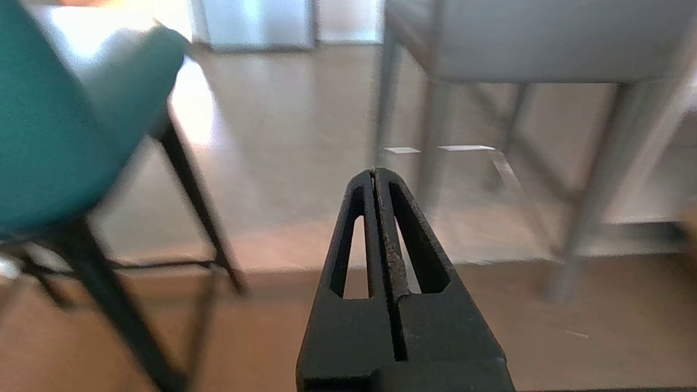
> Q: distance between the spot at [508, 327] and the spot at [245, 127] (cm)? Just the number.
119.6
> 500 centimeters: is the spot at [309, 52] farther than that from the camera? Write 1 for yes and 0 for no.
0
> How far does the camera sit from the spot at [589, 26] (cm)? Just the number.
54.0
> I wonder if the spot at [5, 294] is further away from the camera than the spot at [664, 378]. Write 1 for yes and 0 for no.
1
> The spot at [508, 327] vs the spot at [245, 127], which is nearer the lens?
spot at [508, 327]
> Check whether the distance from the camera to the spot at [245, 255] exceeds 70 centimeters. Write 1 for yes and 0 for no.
1
